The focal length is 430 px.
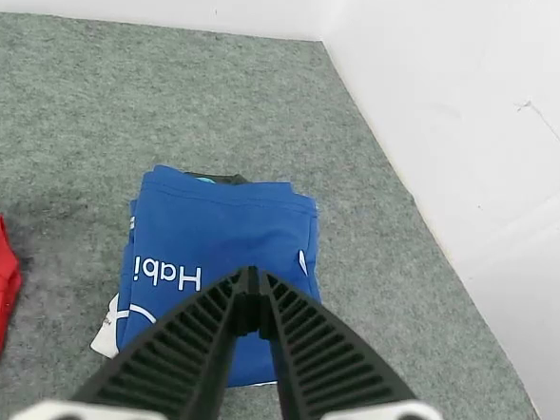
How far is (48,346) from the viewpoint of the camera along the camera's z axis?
0.321m

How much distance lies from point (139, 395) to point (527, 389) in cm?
53.7

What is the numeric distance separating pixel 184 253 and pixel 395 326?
0.247m

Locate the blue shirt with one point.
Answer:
(217,247)

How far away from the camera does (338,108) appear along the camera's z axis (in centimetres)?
61.8

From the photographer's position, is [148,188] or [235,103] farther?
[235,103]

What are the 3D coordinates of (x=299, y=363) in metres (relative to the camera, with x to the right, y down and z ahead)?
(0.004, 0.033, 0.093)

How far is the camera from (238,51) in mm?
592

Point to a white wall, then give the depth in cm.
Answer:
[469, 104], 49.9 cm

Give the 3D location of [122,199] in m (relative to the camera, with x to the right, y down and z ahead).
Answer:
(-0.149, -0.010, 0.407)

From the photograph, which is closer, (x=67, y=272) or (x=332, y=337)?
(x=332, y=337)

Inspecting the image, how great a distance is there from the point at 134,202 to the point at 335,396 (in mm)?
298

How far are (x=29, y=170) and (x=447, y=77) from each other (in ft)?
1.513

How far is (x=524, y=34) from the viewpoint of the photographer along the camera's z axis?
1.429 ft

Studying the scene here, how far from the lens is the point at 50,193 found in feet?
1.256

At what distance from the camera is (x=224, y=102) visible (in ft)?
1.741

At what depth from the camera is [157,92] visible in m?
0.495

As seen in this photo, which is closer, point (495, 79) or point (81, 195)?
point (81, 195)

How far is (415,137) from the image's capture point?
0.568 metres
